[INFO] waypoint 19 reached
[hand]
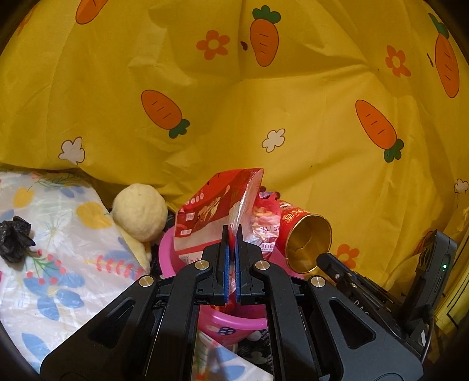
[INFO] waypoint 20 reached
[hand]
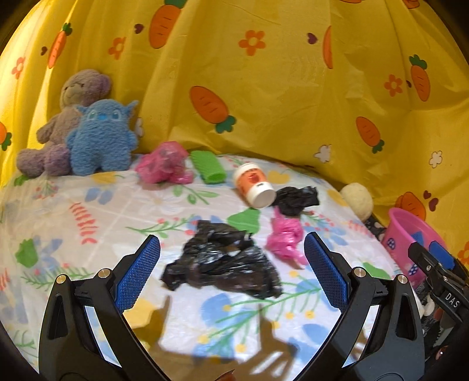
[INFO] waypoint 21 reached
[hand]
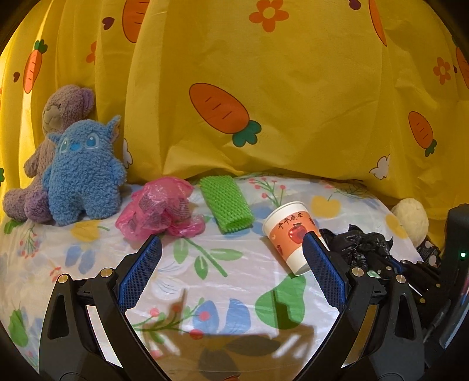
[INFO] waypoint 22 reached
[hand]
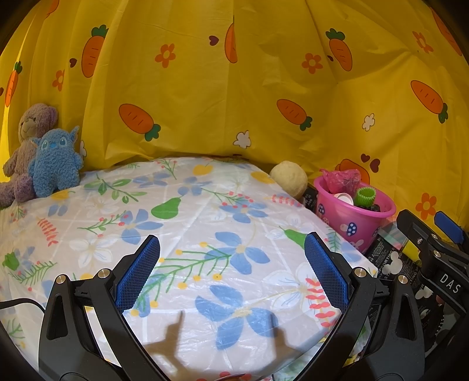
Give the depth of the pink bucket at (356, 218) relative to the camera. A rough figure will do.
30 centimeters

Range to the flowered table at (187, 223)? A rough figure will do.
33 centimeters

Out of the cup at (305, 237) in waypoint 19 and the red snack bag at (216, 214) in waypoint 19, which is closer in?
the red snack bag

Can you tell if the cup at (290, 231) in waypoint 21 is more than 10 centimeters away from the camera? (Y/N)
Y

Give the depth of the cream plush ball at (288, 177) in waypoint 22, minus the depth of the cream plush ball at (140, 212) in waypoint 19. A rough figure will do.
22 centimeters

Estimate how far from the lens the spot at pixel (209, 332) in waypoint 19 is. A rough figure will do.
19 centimeters

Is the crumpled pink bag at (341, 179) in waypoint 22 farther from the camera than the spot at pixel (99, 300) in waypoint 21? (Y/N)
Y

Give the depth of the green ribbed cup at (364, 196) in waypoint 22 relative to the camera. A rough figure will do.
34 centimeters

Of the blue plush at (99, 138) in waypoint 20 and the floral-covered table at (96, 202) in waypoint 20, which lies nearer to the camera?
the floral-covered table

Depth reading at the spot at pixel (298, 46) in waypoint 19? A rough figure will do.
31 centimeters

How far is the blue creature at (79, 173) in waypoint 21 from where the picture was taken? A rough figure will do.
23 centimeters

